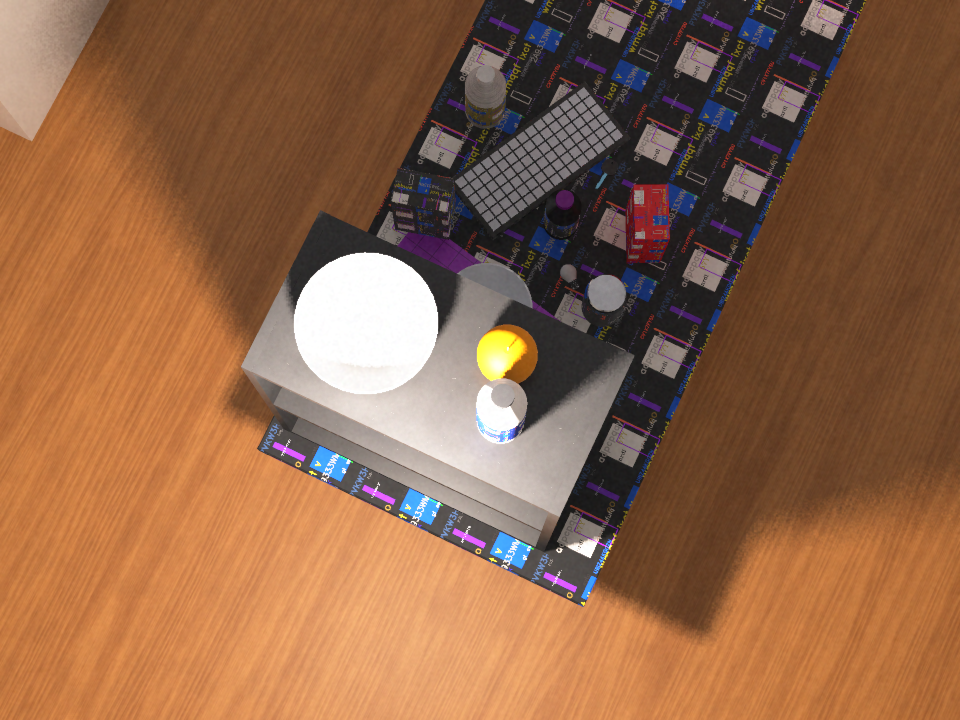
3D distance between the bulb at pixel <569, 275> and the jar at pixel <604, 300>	0.4 ft
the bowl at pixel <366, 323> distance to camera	8.2 ft
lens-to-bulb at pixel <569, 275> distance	10.1 ft
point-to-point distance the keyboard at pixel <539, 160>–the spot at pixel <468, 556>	3.4 ft
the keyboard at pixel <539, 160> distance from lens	10.3 ft
